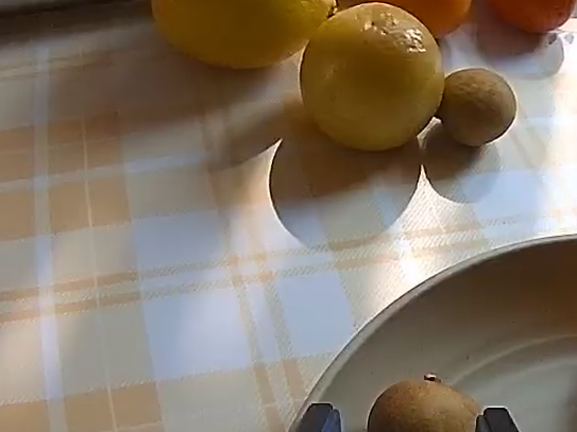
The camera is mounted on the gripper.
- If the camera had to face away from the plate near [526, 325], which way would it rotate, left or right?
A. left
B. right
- A
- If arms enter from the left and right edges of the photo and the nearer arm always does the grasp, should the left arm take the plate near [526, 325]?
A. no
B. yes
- A
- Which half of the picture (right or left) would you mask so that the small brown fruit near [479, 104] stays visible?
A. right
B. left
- B
